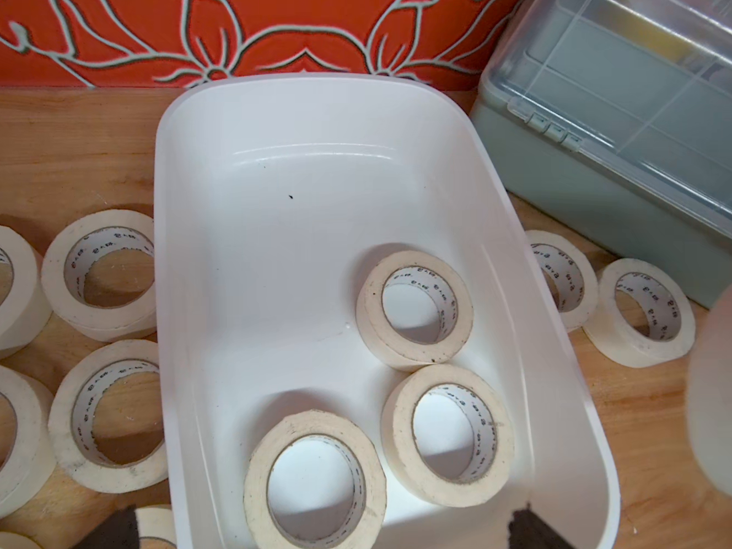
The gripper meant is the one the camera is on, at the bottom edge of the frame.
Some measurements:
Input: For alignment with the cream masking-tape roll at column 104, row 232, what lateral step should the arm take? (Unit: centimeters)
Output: Left: 20.4cm
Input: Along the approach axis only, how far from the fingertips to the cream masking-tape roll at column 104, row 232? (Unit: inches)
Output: ~11.4in
